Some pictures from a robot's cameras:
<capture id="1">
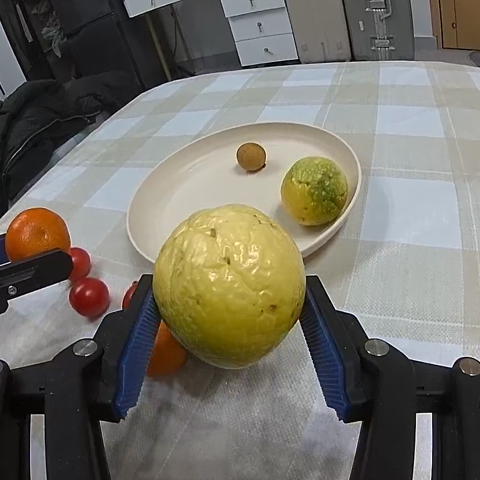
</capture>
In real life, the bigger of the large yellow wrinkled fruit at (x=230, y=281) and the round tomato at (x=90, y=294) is the large yellow wrinkled fruit.
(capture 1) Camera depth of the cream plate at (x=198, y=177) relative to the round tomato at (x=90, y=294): farther.
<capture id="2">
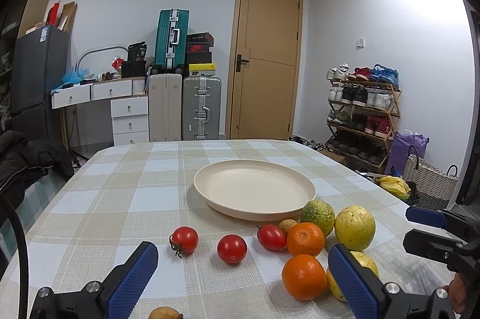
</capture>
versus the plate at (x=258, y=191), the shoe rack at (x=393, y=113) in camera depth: farther
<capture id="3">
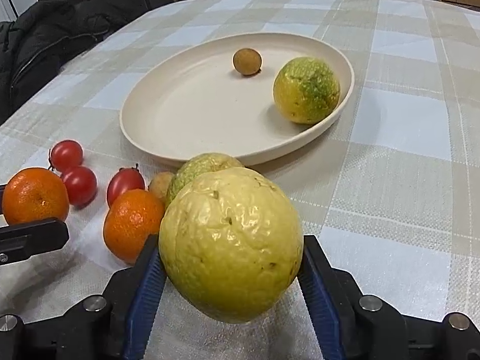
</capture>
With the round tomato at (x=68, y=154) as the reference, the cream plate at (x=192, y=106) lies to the right in the picture.
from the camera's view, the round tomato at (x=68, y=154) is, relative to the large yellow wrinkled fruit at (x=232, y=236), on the left.
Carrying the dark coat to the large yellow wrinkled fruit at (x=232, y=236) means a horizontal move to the right in the frame.
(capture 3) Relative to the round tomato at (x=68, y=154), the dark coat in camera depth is farther.
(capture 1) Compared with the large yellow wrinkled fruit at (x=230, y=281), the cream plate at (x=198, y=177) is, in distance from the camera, farther.
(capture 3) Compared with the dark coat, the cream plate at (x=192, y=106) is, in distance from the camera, closer.
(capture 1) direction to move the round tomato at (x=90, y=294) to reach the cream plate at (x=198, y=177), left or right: right
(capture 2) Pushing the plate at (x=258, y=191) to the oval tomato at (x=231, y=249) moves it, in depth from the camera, closer
